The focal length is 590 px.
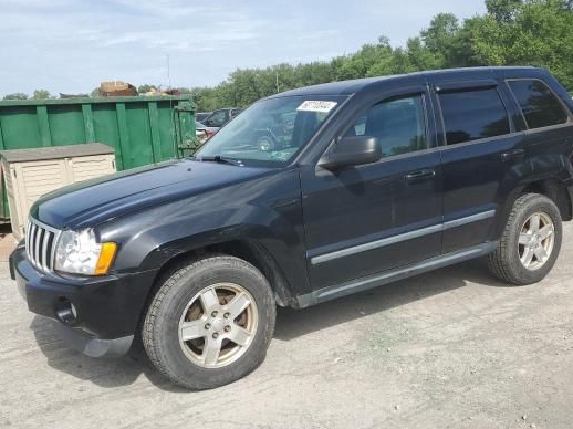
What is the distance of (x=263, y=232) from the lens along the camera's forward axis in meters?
3.58

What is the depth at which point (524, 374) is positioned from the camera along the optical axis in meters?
3.52

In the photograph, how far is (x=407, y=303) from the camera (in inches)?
188

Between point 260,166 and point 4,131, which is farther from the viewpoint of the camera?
point 4,131

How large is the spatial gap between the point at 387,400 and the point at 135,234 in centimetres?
170

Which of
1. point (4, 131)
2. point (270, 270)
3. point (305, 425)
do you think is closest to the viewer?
point (305, 425)

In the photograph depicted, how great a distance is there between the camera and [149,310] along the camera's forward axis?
3319 millimetres

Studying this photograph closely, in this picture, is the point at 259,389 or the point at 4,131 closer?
the point at 259,389

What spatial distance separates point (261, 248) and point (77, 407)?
1.43 m

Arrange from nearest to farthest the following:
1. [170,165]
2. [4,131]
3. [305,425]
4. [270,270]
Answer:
1. [305,425]
2. [270,270]
3. [170,165]
4. [4,131]

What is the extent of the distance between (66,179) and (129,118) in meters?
1.82

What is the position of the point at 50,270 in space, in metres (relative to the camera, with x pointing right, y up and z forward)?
(-1.38, -0.33, 3.42)

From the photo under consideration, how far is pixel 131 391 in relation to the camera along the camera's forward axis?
3559 mm

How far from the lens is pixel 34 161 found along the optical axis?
295 inches

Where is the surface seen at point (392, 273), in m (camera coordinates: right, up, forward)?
(0.76, -0.43, 4.20)

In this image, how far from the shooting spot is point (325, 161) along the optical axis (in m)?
3.81

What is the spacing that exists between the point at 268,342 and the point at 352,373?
1.84 ft

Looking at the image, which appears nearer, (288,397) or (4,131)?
(288,397)

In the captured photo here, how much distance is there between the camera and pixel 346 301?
16.1 ft

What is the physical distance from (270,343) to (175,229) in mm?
1236

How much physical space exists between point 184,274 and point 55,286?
71cm

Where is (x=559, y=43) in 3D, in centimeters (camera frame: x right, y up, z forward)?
(3267, 2045, 7095)

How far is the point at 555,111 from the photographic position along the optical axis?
5.14 metres
